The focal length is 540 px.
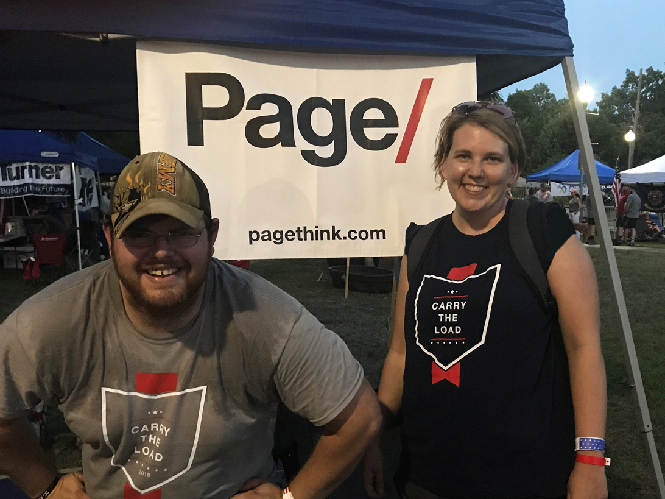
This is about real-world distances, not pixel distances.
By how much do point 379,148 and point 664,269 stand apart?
12.0 m

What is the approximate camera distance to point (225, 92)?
239 centimetres

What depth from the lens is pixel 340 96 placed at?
2.48 meters

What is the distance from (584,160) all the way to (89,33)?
2.20 meters

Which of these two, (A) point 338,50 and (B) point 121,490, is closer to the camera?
(B) point 121,490

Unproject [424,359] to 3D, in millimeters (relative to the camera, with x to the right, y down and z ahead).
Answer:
(278, 331, 1606)

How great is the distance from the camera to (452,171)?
167 centimetres

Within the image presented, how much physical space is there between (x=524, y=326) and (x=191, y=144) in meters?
1.60

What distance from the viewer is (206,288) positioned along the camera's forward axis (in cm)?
150

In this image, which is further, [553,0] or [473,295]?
[553,0]

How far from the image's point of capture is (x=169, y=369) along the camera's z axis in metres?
1.41

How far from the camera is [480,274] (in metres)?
1.55

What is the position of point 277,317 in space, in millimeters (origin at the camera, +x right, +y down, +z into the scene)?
(-143, 177, 1432)

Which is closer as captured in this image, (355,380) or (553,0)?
(355,380)

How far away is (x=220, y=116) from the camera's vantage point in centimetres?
240

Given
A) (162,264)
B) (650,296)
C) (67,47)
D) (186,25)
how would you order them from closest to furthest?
(162,264) → (186,25) → (67,47) → (650,296)

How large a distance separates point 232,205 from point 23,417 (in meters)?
1.18

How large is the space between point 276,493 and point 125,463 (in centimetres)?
42

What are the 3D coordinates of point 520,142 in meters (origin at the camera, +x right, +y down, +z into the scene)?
(0.59, -0.34, 1.66)

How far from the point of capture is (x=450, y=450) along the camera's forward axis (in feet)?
5.12

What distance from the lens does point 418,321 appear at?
64.0 inches

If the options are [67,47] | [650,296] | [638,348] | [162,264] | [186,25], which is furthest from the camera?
[650,296]

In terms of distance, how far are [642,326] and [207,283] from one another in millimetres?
7328
